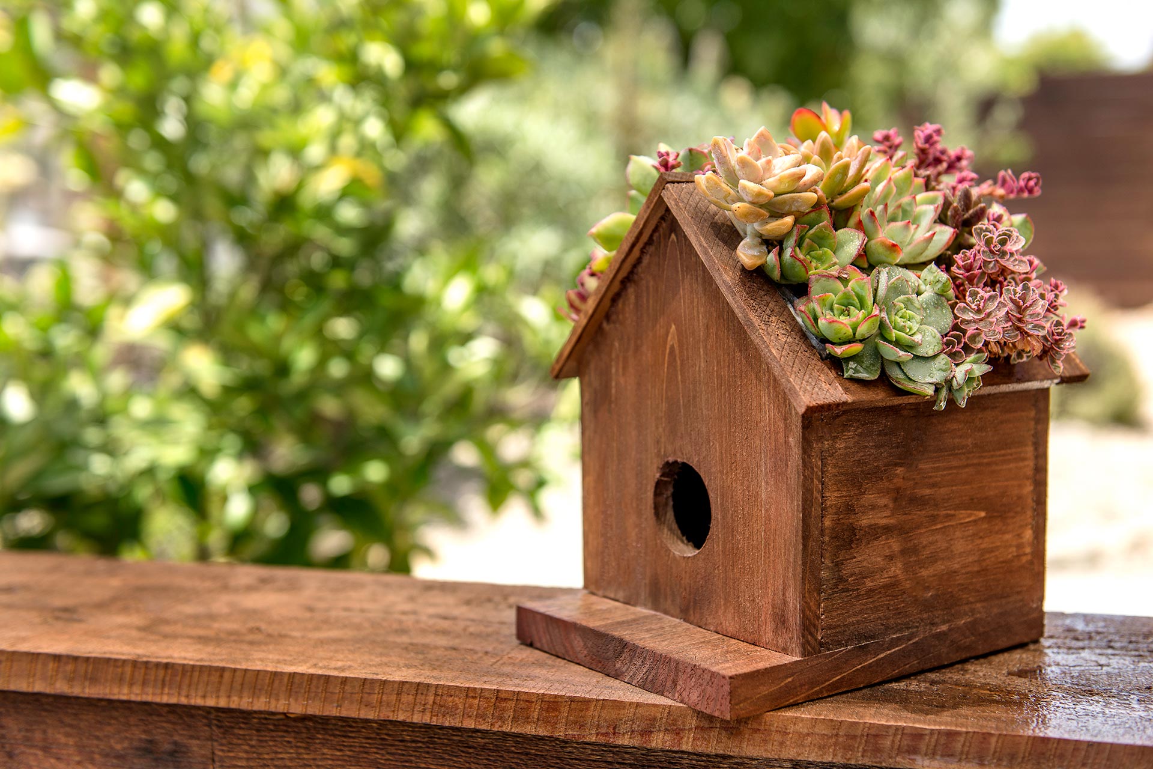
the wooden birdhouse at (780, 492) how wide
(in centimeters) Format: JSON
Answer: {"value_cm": 16.1}
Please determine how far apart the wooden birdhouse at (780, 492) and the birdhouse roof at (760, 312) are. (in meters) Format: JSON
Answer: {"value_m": 0.076}
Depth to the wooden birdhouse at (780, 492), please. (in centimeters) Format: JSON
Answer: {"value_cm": 61.5}
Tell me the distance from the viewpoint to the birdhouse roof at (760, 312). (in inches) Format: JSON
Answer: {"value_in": 24.1}
